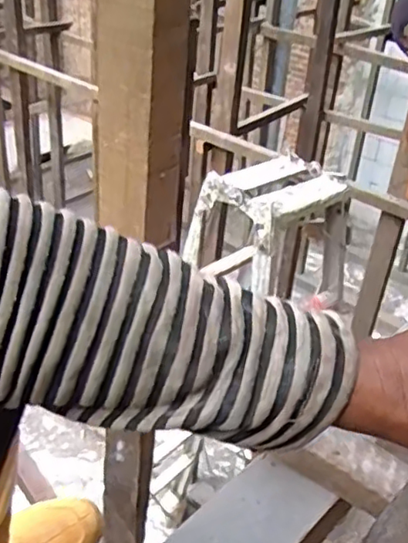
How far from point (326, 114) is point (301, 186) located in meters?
1.30

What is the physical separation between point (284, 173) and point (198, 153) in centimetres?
64.8

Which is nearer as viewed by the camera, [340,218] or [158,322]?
[158,322]

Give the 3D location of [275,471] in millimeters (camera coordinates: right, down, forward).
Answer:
(93, 259, 766)

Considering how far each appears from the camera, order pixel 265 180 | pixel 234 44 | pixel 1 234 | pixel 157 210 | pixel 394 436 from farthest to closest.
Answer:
1. pixel 234 44
2. pixel 265 180
3. pixel 157 210
4. pixel 394 436
5. pixel 1 234

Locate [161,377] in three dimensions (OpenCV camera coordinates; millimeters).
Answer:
(-17, 44, 243)

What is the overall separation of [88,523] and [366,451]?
0.35m

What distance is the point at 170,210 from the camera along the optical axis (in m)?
0.58

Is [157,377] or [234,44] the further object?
[234,44]

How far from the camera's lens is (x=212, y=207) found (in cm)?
130.5

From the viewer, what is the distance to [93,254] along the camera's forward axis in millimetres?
236

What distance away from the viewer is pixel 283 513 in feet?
2.31

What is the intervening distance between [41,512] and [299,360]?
58.1 centimetres

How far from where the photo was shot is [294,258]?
4.366 feet

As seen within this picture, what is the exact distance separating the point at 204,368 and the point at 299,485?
563 millimetres

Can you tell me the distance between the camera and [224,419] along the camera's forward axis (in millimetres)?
244

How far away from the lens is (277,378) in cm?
23.7

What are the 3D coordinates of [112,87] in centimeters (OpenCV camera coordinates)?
(-8.0, -16.2, 52.1)

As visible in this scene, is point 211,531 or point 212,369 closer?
point 212,369

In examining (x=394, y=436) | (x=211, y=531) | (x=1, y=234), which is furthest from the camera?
(x=211, y=531)

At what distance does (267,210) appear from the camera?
3.963 feet

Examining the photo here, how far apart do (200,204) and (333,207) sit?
1.004 feet

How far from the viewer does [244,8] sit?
174.7cm
